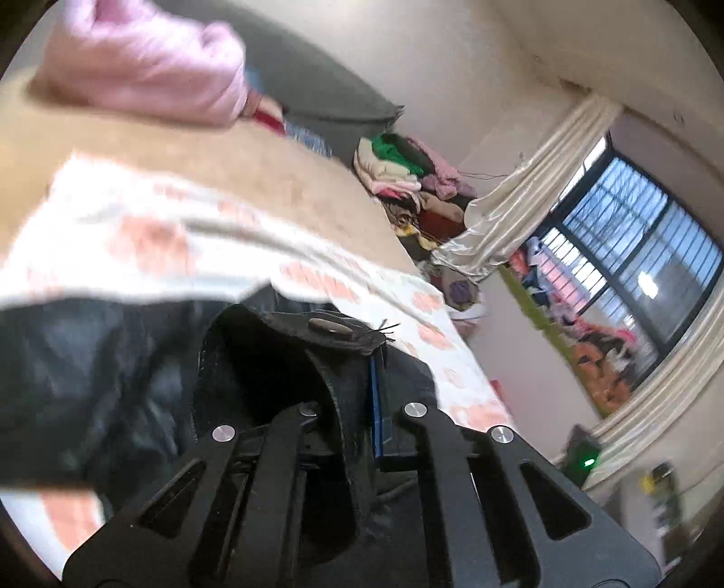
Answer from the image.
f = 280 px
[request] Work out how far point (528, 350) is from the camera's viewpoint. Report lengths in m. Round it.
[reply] Approx. 1.64 m
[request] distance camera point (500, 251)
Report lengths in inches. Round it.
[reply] Approx. 74 in
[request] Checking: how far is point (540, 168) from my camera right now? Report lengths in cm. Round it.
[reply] Approx. 164 cm
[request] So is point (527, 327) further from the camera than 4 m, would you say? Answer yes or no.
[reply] No
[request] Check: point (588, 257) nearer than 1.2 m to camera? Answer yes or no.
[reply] No
